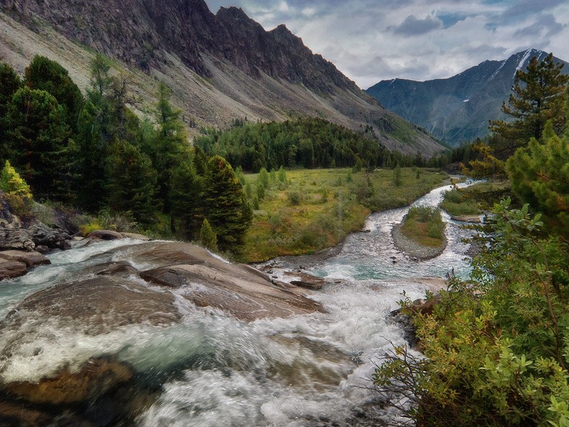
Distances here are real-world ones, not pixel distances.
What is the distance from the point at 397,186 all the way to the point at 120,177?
208 feet

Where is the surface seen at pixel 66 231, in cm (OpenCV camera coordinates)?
(-1436, 125, 2206)

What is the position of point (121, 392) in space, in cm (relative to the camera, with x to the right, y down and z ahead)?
(-324, 360, 650)

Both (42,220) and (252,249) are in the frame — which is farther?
(252,249)

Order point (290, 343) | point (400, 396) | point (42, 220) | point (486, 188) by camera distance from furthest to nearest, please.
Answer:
point (486, 188)
point (42, 220)
point (290, 343)
point (400, 396)

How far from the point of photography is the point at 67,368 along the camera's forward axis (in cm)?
688

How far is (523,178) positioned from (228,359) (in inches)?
443

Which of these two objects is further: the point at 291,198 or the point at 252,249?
the point at 291,198

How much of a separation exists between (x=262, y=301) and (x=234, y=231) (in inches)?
789

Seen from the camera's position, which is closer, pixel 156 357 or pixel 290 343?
pixel 156 357

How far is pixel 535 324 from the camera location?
4.36 meters

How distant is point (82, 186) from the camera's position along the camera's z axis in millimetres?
32660

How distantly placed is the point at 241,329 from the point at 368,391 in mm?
3946

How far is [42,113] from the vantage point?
29.1 metres

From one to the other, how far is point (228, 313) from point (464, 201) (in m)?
52.8

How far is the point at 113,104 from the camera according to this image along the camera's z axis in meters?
35.2

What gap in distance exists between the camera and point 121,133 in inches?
1366

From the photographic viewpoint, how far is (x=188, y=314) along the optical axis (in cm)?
962

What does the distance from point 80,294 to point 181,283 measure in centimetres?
298

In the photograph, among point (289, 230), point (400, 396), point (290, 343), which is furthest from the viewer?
point (289, 230)

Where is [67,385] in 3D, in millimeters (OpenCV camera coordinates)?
(-4307, 3452, 6572)

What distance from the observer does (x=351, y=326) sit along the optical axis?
1196cm

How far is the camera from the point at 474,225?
38.3 feet
